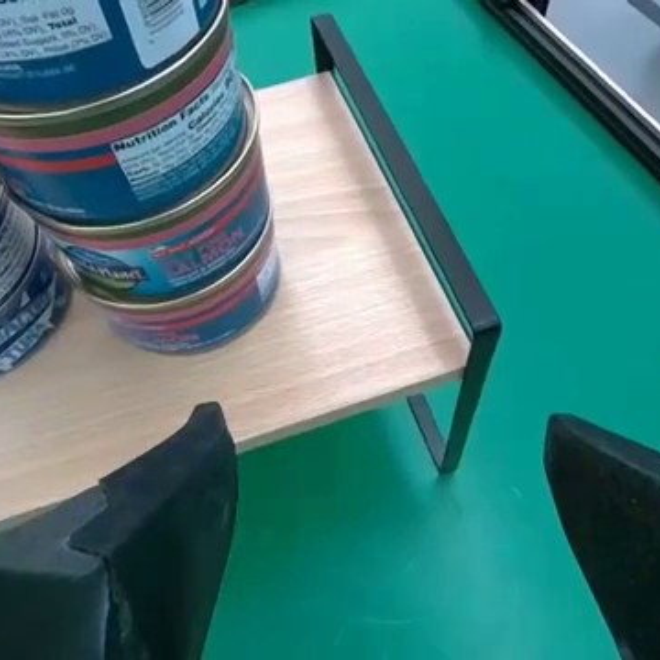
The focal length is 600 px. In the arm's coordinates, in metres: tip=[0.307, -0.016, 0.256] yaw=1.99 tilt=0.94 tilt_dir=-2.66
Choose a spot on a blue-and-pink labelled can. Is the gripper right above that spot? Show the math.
Blue-and-pink labelled can: at (147, 259)
Where the gripper would land: (396, 624)
Gap right in the picture: about -0.077 m
Gap up in the picture: about 0.079 m
Picture right, in the arm's axes = (cos(yaw), sin(yaw)) = (cos(1.99), sin(1.99)) = (-0.407, 0.913)
Picture up, in the arm's axes = (-sin(yaw), cos(yaw)) = (-0.913, -0.407)
Move = gap right * picture right + gap up * picture up = -0.077 * (-0.407, 0.913) + 0.079 * (-0.913, -0.407) = (-0.041, -0.102) m
Goal = tip + move = (0.307, -0.016) + (-0.041, -0.102) = (0.266, -0.118) m
Length of the move = sqrt((-0.041)^2 + (-0.102)^2) = 0.110 m
Lined up (within 0.02 m)? 0.110 >= 0.02, so no
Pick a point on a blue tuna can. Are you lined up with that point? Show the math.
Blue tuna can: at (189, 323)
Where the gripper would land: (396, 624)
Gap right in the picture: about -0.077 m
Gap up in the picture: about 0.083 m
Picture right, in the arm's axes = (cos(yaw), sin(yaw)) = (cos(1.99), sin(1.99)) = (-0.407, 0.913)
Picture up, in the arm's axes = (-sin(yaw), cos(yaw)) = (-0.913, -0.407)
Move = gap right * picture right + gap up * picture up = -0.077 * (-0.407, 0.913) + 0.083 * (-0.913, -0.407) = (-0.044, -0.104) m
Goal = tip + move = (0.307, -0.016) + (-0.044, -0.104) = (0.263, -0.120) m
Length of the move = sqrt((-0.044)^2 + (-0.104)^2) = 0.113 m
Lined up (within 0.02 m)? 0.113 >= 0.02, so no
